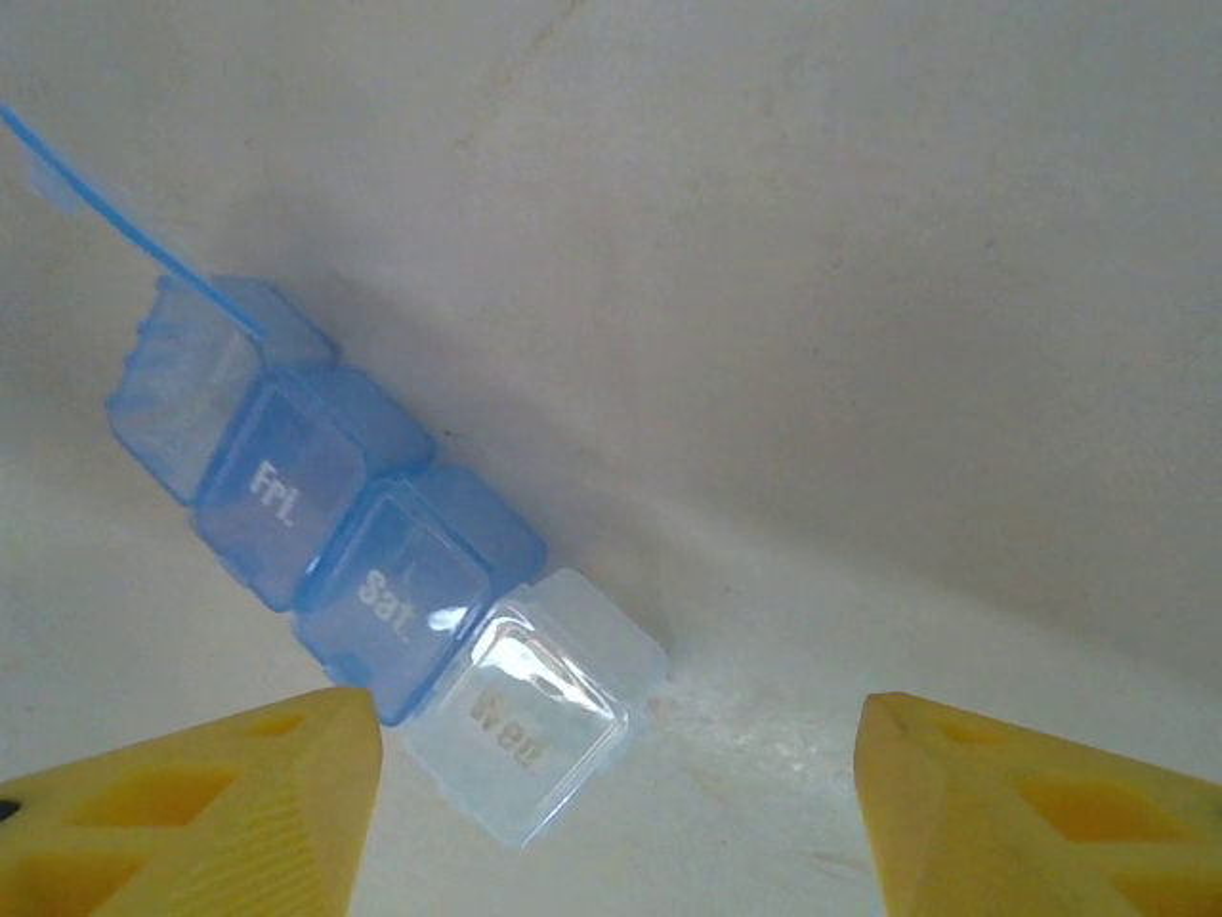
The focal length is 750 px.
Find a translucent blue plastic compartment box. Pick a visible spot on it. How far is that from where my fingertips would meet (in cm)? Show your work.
Where the fingertips would meet: pixel (617, 726), depth ≈ 9.4 cm
Translucent blue plastic compartment box: pixel (430, 549), depth ≈ 12.1 cm
Forward = object depth - fingertip depth = 12.1 - 9.4 = 2.7 cm
Right of the fingertips ≈ -3.0 cm
Down from the fingertips ≈ -1.9 cm
Total distance = sqrt(forward^2 + right^2 + down^2) = sqrt(2.7^2 + (-3.0)^2 + (-1.9)^2) = 4.5 cm
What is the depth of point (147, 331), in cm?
14.0
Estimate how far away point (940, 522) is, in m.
0.11
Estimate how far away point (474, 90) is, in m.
0.13
